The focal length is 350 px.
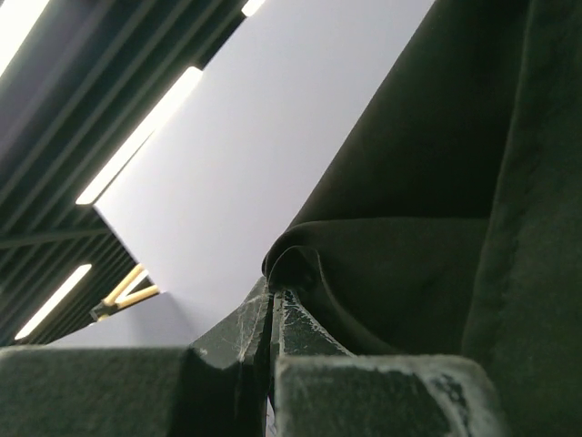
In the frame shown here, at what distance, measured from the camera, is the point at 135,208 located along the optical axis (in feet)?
2.818

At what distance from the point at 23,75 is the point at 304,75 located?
196.2 centimetres

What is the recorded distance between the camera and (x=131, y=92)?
2422 millimetres

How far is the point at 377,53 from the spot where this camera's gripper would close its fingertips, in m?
0.610

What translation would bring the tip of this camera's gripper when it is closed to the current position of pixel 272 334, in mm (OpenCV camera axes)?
(3, 2, -63)

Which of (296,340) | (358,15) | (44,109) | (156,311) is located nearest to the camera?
(296,340)

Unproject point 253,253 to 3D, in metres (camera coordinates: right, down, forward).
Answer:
(-0.091, 0.069, 0.765)

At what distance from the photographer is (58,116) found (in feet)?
7.074

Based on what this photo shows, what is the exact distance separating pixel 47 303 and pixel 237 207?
372.4 centimetres

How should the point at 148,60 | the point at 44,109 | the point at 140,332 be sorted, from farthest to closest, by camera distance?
1. the point at 148,60
2. the point at 44,109
3. the point at 140,332

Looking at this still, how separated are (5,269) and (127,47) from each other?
2094 millimetres

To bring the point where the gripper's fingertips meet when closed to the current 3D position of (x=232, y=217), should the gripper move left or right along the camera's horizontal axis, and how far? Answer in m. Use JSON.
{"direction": "left", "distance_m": 0.129}

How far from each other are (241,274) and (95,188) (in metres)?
2.576

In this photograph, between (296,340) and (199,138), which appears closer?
(296,340)

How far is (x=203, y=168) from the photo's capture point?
0.782 metres

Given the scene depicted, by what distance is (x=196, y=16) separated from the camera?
87.90 inches

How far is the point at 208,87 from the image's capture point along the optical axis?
29.80 inches

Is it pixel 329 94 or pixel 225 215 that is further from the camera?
pixel 225 215

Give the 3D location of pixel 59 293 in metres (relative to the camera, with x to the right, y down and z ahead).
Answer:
(-2.356, 0.717, 3.492)

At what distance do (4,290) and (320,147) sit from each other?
3.563m

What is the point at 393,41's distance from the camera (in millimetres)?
626

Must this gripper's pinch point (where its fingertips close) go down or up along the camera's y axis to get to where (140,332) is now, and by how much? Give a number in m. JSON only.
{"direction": "down", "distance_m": 0.204}

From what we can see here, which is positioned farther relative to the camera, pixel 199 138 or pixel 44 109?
pixel 44 109

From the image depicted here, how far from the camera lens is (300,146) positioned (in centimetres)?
70.4

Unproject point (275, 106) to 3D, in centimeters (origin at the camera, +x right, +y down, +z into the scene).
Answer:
(-4.1, -23.2, 71.2)

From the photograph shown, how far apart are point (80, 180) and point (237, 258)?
246.4 cm

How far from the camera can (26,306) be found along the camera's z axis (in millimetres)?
3392
